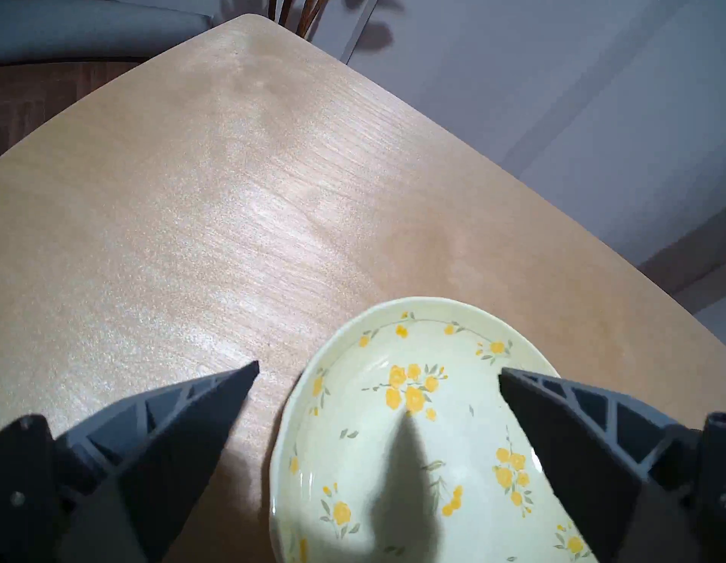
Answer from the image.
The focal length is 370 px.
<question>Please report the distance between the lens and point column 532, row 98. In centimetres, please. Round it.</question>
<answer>Seen from the camera, point column 532, row 98 lies at a depth of 133 cm.</answer>
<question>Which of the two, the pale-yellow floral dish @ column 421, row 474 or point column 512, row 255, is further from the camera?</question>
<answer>In terms of distance to the camera, between the pale-yellow floral dish @ column 421, row 474 and point column 512, row 255 the larger belongs to point column 512, row 255.</answer>
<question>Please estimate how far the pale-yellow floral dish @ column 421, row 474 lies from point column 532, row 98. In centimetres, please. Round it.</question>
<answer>The distance from the pale-yellow floral dish @ column 421, row 474 to point column 532, row 98 is 154 cm.</answer>
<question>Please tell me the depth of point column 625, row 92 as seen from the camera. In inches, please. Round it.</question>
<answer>The distance from the camera to point column 625, row 92 is 41 in.</answer>
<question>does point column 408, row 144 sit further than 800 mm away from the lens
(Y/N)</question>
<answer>N</answer>
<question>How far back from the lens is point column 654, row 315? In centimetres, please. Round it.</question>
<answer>Point column 654, row 315 lies at roughly 38 cm from the camera.</answer>
